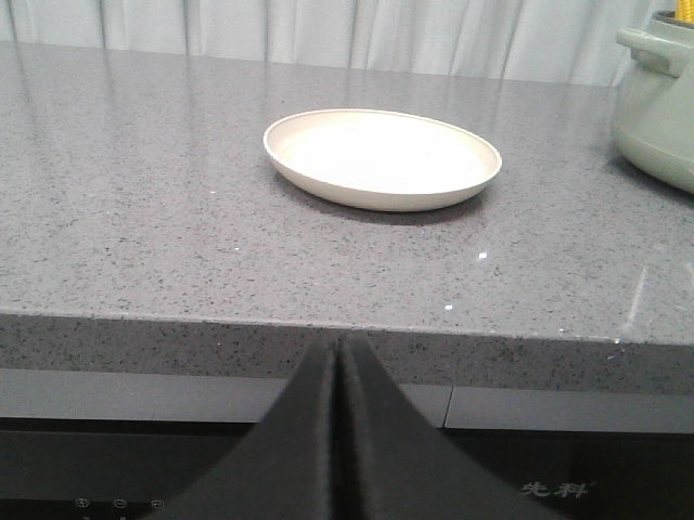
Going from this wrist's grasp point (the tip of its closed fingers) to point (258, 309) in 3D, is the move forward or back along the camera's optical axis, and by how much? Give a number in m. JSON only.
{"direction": "forward", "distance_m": 0.166}

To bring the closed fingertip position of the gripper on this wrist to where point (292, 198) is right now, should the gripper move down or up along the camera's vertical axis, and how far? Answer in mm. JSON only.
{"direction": "up", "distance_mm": 60}

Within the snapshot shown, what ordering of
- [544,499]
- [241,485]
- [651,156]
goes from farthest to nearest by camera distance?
1. [651,156]
2. [544,499]
3. [241,485]

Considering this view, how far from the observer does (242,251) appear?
336 millimetres

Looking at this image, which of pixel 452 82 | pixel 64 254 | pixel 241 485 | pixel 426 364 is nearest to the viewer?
pixel 241 485

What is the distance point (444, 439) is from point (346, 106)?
0.599 m

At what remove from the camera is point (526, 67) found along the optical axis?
2.781 feet

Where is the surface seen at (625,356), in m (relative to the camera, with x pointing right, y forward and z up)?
(0.158, 0.294, -0.064)

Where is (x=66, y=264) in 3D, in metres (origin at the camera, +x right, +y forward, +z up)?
(-0.151, 0.310, -0.015)

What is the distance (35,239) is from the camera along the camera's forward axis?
1.083ft

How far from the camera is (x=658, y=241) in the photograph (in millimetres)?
391

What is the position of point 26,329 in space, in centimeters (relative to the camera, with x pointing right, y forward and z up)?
(-15.6, 27.7, -4.7)

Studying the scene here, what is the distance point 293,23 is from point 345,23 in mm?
78

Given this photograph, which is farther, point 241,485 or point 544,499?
point 544,499

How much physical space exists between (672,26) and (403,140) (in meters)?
0.234

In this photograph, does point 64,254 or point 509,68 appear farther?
point 509,68

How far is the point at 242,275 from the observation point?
1.026 feet

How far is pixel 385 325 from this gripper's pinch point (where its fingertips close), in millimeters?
165

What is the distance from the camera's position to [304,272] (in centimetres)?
32.0

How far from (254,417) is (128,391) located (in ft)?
0.239

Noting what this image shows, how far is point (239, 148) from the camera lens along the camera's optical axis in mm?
492

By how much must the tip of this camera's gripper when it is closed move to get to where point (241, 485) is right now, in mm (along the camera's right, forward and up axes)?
(-11, -55, 0)

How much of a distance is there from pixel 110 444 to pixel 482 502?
0.319m

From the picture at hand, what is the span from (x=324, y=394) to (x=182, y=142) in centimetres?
44.3

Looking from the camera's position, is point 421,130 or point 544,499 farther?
point 421,130

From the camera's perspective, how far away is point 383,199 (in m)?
0.370

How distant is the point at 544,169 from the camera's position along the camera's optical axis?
1.654 feet
